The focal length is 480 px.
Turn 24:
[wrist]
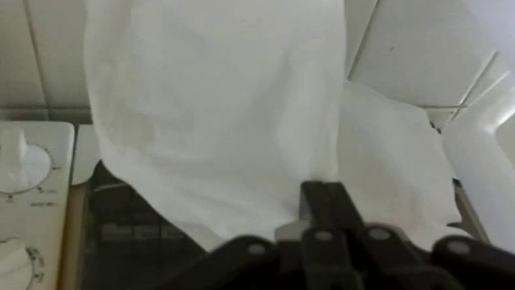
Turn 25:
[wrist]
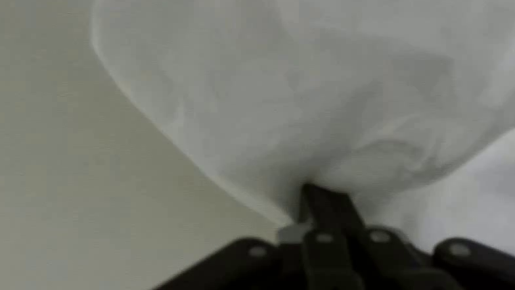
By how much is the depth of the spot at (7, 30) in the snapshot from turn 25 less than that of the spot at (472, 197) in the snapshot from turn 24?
0.115 m
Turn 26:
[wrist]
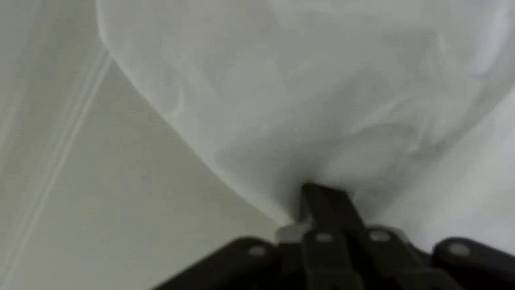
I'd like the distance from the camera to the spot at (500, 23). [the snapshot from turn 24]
0.270 m
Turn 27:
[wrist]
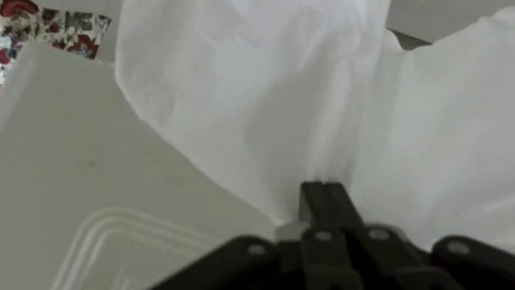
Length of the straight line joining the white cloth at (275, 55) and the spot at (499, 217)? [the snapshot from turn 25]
0.102 m
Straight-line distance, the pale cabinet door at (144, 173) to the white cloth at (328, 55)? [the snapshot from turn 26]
0.082 m
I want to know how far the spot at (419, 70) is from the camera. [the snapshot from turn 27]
0.174 m
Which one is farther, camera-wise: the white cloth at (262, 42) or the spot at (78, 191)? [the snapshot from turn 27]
The spot at (78, 191)
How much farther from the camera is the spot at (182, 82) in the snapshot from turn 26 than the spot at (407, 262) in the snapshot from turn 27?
0.060 m
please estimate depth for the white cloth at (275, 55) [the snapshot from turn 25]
0.170 m
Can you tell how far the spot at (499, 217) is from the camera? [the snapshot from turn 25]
0.181 m
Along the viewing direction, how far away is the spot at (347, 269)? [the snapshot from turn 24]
0.105 m
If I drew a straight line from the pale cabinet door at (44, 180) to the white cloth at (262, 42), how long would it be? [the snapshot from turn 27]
0.105 m
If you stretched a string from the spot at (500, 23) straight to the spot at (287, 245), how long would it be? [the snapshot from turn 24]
0.207 m
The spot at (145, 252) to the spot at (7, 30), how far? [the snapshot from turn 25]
0.099 m
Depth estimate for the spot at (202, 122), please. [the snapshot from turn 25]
0.177 m
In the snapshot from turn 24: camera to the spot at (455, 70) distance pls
0.382 m
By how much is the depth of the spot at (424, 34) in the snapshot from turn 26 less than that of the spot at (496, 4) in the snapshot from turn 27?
0.319 m
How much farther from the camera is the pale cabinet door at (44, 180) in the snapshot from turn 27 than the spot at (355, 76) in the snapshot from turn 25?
0.025 m
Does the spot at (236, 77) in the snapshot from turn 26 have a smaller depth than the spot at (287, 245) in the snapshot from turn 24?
No
